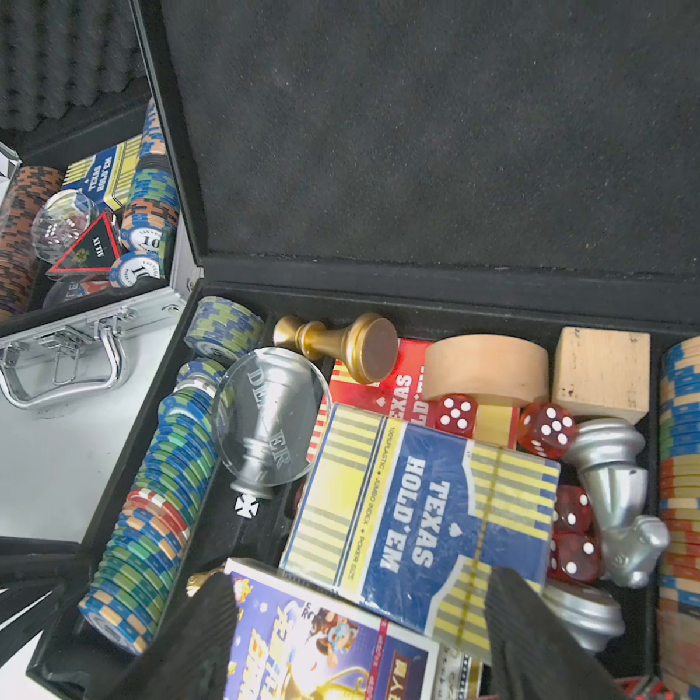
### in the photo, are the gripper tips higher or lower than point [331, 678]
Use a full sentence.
The gripper tips are higher in the photo.

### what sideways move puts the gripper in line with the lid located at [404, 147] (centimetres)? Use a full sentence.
The sideways correction needed to align the end effector with the lid located at [404, 147] is 3.3 cm right.

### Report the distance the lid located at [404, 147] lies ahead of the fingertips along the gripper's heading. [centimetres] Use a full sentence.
Measured along the approach axis, the fingertips are short of the lid located at [404, 147] by 13.8 cm.

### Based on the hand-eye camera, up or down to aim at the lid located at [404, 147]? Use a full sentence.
In my own camera frame, to point at the lid located at [404, 147] I have to go up.

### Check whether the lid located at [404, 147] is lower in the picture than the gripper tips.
No.

